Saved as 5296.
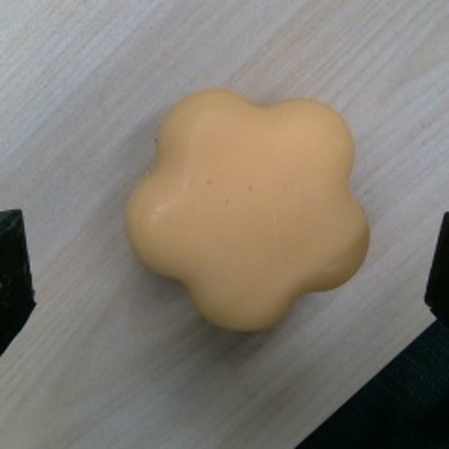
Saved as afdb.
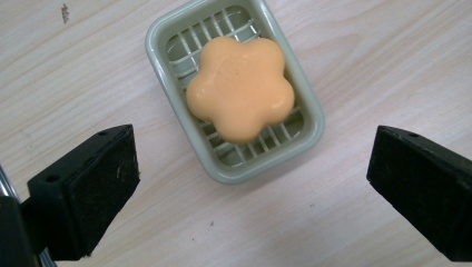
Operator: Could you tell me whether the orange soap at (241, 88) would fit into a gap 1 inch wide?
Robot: No
